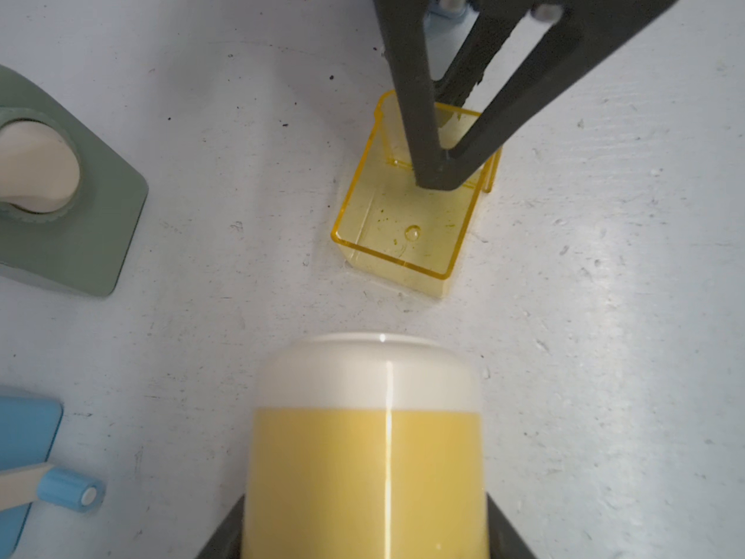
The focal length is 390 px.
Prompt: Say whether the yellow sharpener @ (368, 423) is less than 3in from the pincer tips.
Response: yes

